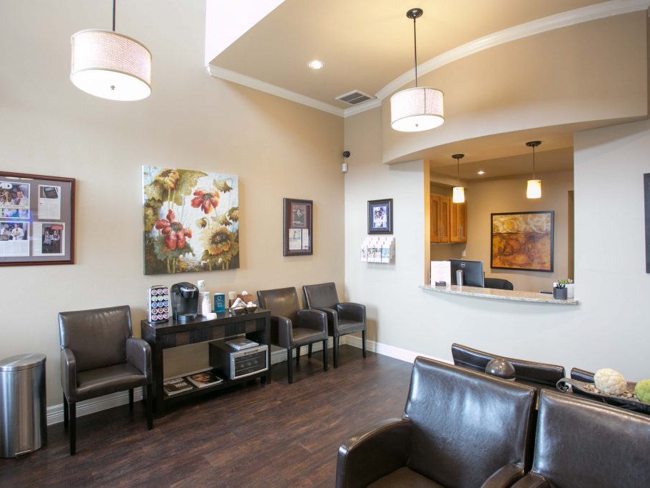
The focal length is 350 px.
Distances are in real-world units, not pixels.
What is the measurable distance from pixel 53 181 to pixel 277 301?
2.50 metres

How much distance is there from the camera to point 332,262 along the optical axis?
5.17 m

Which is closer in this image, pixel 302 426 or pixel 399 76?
pixel 302 426

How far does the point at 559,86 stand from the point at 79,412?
4957 mm

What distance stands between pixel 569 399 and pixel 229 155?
12.1 feet

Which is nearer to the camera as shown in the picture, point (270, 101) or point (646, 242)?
point (646, 242)

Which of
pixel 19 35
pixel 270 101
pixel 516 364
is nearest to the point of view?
pixel 516 364

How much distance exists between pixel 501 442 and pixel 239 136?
3.77m

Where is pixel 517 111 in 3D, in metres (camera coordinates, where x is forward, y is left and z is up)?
(3.18, -1.70, 1.17)

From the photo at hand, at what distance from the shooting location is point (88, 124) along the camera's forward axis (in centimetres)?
308

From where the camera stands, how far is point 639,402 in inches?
56.7

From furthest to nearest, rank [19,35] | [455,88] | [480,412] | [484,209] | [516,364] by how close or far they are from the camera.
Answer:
[484,209], [455,88], [19,35], [516,364], [480,412]

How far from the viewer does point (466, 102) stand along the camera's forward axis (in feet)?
11.4

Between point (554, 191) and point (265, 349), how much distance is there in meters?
6.06

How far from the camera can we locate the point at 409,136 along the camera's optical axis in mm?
4072

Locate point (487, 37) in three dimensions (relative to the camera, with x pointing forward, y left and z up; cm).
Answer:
(329, -148, 189)

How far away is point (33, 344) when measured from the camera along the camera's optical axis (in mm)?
2828

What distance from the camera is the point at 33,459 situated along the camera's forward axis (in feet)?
7.96

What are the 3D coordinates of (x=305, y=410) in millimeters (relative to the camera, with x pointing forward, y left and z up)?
(3213, 185, -1509)

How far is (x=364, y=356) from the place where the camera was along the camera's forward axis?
4673 mm

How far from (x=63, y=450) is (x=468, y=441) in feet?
9.14

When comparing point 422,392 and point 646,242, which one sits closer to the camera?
point 422,392

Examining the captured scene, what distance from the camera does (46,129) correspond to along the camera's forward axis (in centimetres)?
288
